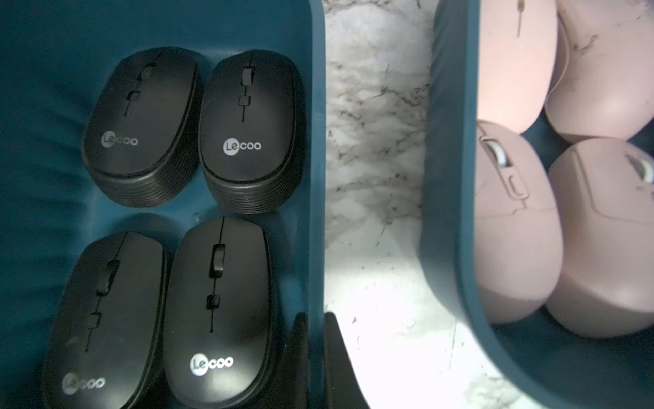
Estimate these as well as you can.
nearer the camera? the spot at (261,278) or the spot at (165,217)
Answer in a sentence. The spot at (261,278) is in front.
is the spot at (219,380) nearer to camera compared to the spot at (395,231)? Yes.
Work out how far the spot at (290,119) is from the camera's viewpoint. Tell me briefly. Looks like 12 centimeters.
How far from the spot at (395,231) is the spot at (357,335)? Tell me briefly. Best guess: 7 centimeters.
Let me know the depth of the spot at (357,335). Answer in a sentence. It's 14 centimeters away.
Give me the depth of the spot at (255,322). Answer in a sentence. The spot at (255,322) sits about 11 centimeters away.
